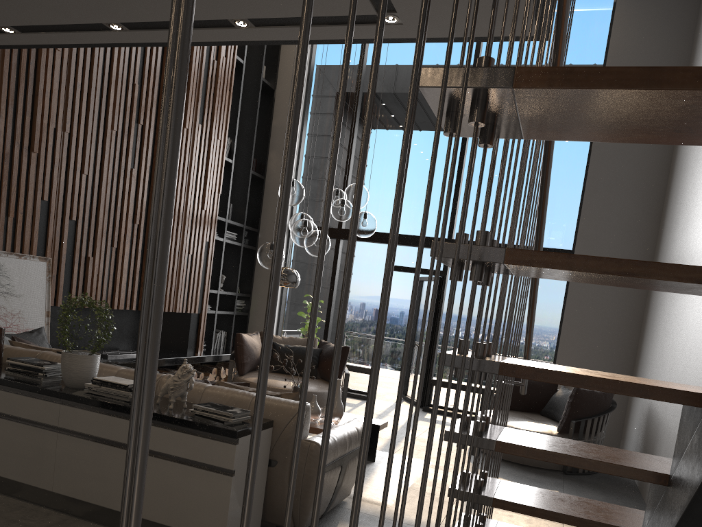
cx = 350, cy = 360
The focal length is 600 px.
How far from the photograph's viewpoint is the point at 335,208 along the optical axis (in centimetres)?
489

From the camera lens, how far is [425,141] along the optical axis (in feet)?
28.9

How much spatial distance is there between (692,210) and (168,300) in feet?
18.8

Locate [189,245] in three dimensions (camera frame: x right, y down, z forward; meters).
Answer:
(-2.04, -1.47, 7.59)

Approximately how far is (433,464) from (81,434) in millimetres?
3331

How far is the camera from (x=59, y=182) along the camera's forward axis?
18.3ft

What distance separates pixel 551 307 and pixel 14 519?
23.1 ft

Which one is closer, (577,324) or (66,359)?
(66,359)

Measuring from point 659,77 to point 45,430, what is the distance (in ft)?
11.5

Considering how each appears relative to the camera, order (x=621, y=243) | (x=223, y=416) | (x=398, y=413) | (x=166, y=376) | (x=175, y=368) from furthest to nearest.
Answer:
1. (x=175, y=368)
2. (x=621, y=243)
3. (x=166, y=376)
4. (x=223, y=416)
5. (x=398, y=413)

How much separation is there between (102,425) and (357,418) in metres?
1.68

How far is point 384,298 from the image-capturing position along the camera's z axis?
60 centimetres

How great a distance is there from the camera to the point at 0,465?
3.58 metres

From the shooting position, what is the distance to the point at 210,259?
807 cm

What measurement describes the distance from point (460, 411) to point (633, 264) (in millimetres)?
7857

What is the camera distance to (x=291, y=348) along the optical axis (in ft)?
25.1

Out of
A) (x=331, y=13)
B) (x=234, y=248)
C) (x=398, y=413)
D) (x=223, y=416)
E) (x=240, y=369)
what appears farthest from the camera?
(x=234, y=248)

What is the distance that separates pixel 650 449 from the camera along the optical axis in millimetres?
5550

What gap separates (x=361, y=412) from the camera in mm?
7947

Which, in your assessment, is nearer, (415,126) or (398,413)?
(398,413)

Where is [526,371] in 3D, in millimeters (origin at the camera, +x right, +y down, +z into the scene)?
(386, 23, 1318)

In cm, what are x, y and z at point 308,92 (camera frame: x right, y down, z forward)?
(-65, -416, 931)

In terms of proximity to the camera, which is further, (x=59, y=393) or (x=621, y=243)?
(x=621, y=243)
